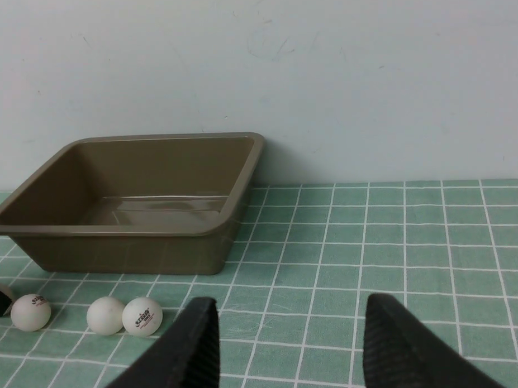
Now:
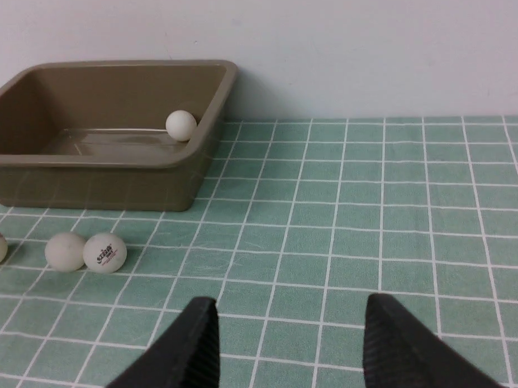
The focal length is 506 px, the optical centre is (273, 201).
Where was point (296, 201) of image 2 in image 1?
[322, 263]
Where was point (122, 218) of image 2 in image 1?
[157, 281]
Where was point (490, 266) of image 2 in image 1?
[512, 327]
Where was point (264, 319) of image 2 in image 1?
[294, 381]
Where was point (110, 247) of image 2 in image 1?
[148, 311]
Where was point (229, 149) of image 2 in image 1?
[257, 213]
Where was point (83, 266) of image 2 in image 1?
[122, 329]
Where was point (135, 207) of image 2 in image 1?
[169, 272]
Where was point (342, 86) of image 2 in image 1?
[362, 153]
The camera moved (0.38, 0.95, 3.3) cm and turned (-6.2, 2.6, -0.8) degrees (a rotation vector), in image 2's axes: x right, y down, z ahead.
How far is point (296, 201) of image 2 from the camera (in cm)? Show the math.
Same point in image 1: (322, 263)
Lens distortion: small
Without the rotation = (322, 263) rotated by (6.2, -2.6, 0.8) degrees = (298, 208)
Disparity in y = 208 − 201 = 7 px, too small to triangulate
Depth by eye ≈ 56.3 cm
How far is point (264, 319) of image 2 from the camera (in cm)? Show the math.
Same point in image 1: (294, 381)
Lens distortion: small
Without the rotation = (294, 381) rotated by (6.2, -2.6, 0.8) degrees = (269, 321)
Disparity in x = 269 − 264 = 5 px, too small to triangulate
Depth by eye ≈ 44.3 cm
